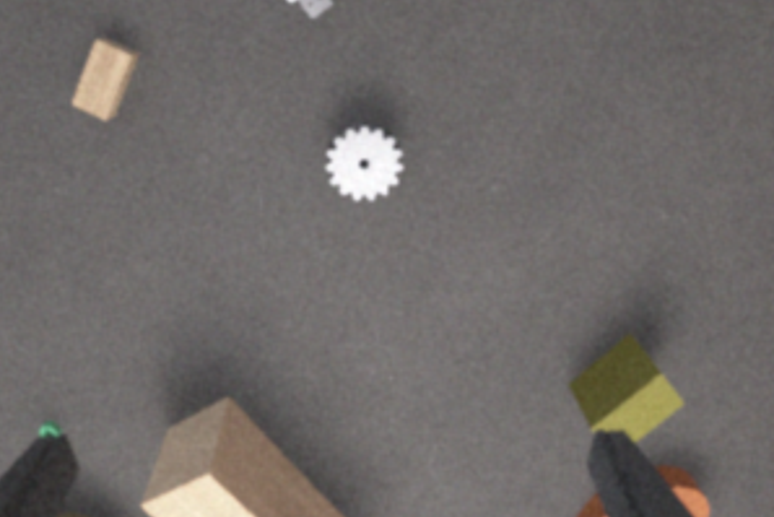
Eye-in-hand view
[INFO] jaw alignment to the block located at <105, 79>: Left 11 centimetres; up 5 centimetres.
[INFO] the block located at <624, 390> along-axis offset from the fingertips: 16 centimetres.
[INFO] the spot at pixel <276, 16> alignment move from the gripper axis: Left 3 centimetres; up 7 centimetres.
